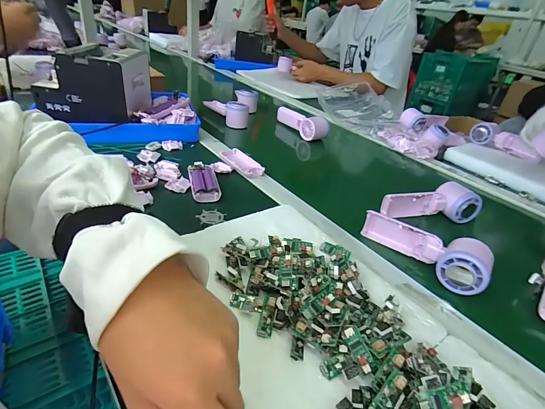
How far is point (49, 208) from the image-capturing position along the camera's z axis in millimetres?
229

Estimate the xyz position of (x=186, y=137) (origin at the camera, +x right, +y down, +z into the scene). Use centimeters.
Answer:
(-17.9, -13.8, 67.0)

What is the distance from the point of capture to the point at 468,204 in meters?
0.524

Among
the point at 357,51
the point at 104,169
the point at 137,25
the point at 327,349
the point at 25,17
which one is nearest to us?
the point at 104,169

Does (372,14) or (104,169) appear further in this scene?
(372,14)

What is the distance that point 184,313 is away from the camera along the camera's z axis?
0.194 meters

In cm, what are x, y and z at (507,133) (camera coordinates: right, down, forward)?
(57.3, -17.4, 79.0)

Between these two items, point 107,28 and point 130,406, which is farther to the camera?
point 107,28

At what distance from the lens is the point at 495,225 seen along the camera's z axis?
748mm

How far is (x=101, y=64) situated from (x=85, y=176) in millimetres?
434

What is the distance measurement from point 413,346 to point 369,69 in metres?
1.157

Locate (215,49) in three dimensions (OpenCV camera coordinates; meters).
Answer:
(-0.271, -0.739, 1.538)

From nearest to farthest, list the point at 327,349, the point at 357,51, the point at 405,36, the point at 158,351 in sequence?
the point at 158,351 < the point at 327,349 < the point at 405,36 < the point at 357,51

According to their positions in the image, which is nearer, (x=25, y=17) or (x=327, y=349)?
(x=327, y=349)

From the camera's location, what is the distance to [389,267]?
422 mm

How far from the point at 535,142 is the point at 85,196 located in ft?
2.479

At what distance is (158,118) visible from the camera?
0.663 meters

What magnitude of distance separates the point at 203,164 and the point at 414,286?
37.9 centimetres

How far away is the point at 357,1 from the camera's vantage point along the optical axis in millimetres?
1222

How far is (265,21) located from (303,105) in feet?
1.629

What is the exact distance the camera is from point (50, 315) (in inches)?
27.18

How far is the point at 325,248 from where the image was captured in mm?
413

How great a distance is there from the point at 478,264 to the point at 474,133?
0.588 metres
